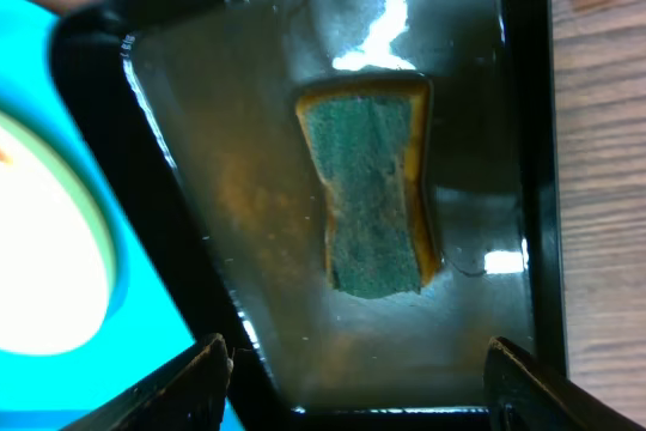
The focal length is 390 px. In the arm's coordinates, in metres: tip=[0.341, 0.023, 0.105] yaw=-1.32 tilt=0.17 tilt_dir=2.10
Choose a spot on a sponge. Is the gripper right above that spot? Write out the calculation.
Sponge: pixel (361, 115)
Spot straight below the gripper: (386, 204)
Gap right in the picture ~ -0.011 m
Gap up in the picture ~ 0.038 m
Picture right, in the arm's axes = (cos(yaw), sin(yaw)) = (cos(-1.32), sin(-1.32)) = (0.248, -0.969)
Picture up, in the arm's axes = (-sin(yaw), cos(yaw)) = (0.969, 0.248)
Move = gap right * picture right + gap up * picture up = -0.011 * (0.248, -0.969) + 0.038 * (0.969, 0.248) = (0.034, 0.020) m
Target = tip + move = (0.341, 0.023) + (0.034, 0.020) = (0.375, 0.043) m
Distance to move = sqrt(0.034**2 + 0.020**2) = 0.039 m
Lined up (within 0.02 m)? 0.039 >= 0.02, so no
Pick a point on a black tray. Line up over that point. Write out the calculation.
Black tray: pixel (475, 43)
Spot straight below the gripper: (386, 204)
Gap right in the picture ~ 0.032 m
Gap up in the picture ~ 0.064 m
Picture right, in the arm's axes = (cos(yaw), sin(yaw)) = (cos(-1.32), sin(-1.32)) = (0.248, -0.969)
Picture up, in the arm's axes = (-sin(yaw), cos(yaw)) = (0.969, 0.248)
Move = gap right * picture right + gap up * picture up = 0.032 * (0.248, -0.969) + 0.064 * (0.969, 0.248) = (0.070, -0.015) m
Target = tip + move = (0.341, 0.023) + (0.070, -0.015) = (0.411, 0.008) m
Distance to move = sqrt(0.070**2 + (-0.015)**2) = 0.072 m
Already lined up (within 0.02 m)? 0.072 >= 0.02, so no
